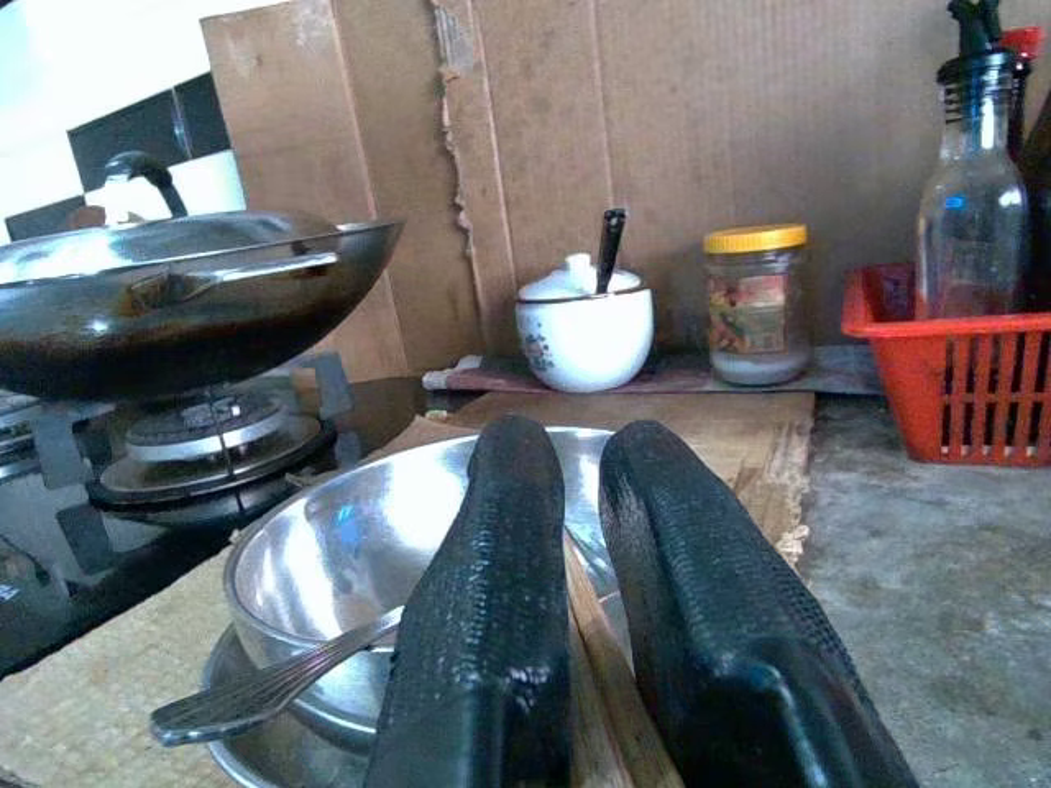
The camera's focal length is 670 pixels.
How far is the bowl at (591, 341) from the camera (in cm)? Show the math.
Physical size ≈ 10.9 cm
Opposite edges: (522, 348), (653, 336)
Size in the image = sqrt((653 - 522)^2 + (348 - 336)^2) = 132 px
Depth = focal length * physical size / size in the image = 670 * 10.9 / 132 = 55.3 cm
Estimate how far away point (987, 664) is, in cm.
21.1
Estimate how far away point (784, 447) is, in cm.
39.1
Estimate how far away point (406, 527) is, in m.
0.245
